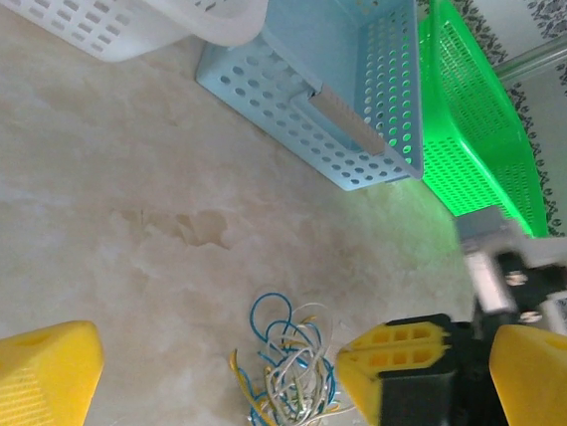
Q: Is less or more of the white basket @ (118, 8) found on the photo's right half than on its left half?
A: less
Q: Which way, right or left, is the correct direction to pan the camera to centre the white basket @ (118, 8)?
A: left
